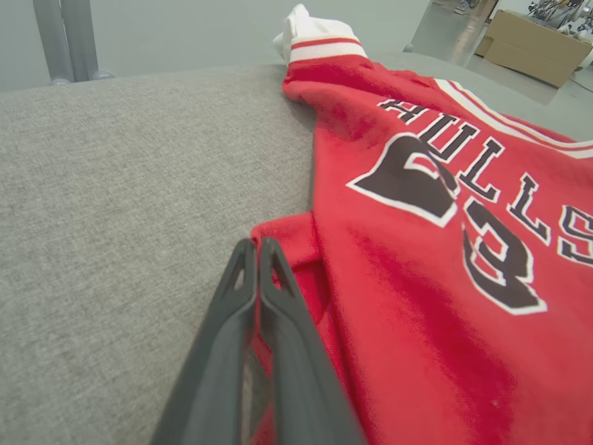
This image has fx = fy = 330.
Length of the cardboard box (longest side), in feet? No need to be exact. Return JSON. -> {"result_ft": 2}
